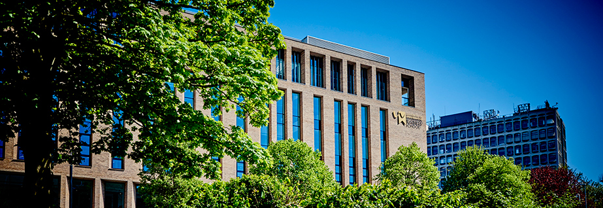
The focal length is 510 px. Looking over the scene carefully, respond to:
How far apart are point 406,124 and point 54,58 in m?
49.9

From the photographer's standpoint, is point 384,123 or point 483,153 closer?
point 483,153

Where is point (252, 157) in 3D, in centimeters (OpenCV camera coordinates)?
(-142, 154, 1467)

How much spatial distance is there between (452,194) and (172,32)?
31.8ft

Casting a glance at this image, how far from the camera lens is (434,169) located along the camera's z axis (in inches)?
1711

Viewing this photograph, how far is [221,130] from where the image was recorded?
14.9 meters

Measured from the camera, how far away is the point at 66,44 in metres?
14.8

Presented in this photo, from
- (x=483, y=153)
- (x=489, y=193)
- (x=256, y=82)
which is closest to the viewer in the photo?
(x=256, y=82)

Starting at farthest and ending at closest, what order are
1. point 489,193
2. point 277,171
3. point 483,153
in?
point 483,153 > point 277,171 > point 489,193

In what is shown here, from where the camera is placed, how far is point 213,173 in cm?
1586

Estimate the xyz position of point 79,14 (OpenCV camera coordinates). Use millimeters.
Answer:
(-6370, -2557, 14523)

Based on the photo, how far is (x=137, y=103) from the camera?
1372 cm

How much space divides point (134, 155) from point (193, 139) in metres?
2.33

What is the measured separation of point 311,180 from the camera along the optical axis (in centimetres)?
3678

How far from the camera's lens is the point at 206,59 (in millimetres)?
13898

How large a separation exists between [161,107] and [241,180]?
374 cm

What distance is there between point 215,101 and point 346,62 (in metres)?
41.0

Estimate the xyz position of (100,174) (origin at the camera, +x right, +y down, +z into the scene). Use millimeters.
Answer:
(-16017, 5642, 40312)

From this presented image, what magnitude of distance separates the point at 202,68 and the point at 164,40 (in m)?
1.51

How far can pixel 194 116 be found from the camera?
14281 millimetres

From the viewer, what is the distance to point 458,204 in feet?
50.4
